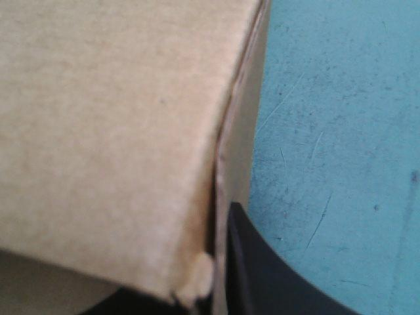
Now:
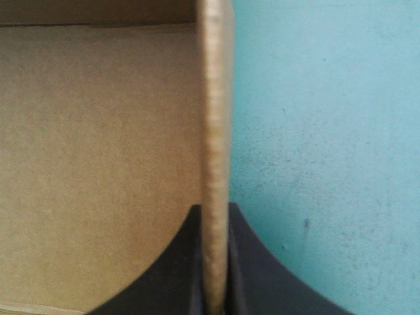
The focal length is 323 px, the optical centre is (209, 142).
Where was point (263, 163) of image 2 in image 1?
[349, 87]
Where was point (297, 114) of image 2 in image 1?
[403, 30]
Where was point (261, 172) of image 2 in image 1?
[345, 98]
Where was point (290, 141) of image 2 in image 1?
[392, 62]
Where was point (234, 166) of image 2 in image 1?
[303, 86]
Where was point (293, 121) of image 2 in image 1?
[396, 37]
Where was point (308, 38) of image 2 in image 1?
out of view
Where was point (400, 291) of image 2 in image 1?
out of view
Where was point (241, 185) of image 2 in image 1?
[312, 113]
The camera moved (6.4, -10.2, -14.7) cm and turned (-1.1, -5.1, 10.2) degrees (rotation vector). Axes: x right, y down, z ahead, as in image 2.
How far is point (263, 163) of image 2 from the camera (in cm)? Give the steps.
In image 1: (349, 87)
Lens distortion: small
Corrected for the turn = (349, 87) rotated by (1.1, 5.1, -10.2) degrees = (372, 50)
Parallax in y = 50 - 163 = -113 px
Pixels from centre = 50 - 142 = -92 px
Depth = (focal length × move down - pixels from centre × move ahead) / parallax = (323 × (-10.2) - (-92) × (-14.7)) / (-113) = (-3294.6 - 1352.4) / (-113) = -4647 / (-113) = 41.1 cm
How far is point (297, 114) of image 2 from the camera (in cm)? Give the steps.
In image 1: (403, 30)
Lens distortion: small
Corrected for the turn = (403, 30) rotated by (1.1, 5.1, -10.2) degrees = (420, -21)
Parallax in y = -21 - 114 = -135 px
Pixels from centre = -21 - 142 = -163 px
Depth = (focal length × move down - pixels from centre × move ahead) / parallax = (323 × (-10.2) - (-163) × (-14.7)) / (-135) = (-3294.6 - 2396.1) / (-135) = -5690.7 / (-135) = 42.2 cm
